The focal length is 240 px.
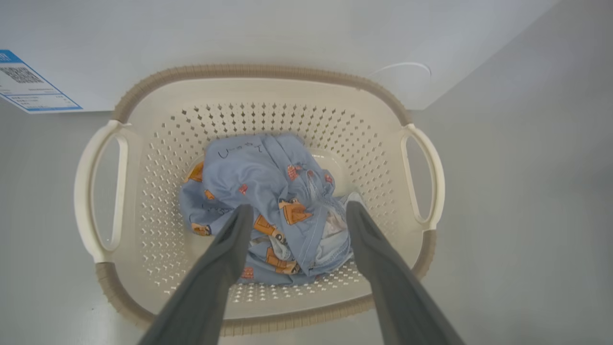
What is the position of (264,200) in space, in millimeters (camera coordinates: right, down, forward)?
(-44, 34, 258)

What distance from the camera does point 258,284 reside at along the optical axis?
247 millimetres

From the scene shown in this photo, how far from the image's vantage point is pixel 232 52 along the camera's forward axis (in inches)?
8.70

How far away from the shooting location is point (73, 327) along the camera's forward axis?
0.787 feet

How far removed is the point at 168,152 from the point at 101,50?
10.3 centimetres

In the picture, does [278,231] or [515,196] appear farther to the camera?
[515,196]

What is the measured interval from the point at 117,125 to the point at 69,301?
22.0cm

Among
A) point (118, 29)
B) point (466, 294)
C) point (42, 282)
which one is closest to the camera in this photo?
point (118, 29)

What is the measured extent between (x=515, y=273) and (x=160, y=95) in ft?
1.812

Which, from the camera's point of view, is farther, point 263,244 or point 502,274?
point 502,274

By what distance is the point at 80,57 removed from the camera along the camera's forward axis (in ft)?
0.644

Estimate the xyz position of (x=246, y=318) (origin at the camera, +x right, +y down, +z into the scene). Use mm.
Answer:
(-44, 113, 178)

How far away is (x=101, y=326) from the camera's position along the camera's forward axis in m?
0.247

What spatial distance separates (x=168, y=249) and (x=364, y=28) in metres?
0.284

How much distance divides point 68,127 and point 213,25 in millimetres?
255

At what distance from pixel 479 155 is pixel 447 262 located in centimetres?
21.2

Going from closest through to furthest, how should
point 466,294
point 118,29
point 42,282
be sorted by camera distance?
1. point 118,29
2. point 42,282
3. point 466,294

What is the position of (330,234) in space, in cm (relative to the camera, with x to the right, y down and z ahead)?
(2.9, 7.2, 26.4)

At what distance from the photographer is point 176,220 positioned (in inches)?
10.20

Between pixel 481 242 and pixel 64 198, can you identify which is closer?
pixel 64 198

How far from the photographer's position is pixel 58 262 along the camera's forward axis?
0.831 ft

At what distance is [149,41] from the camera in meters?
0.194

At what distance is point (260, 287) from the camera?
24.1 cm
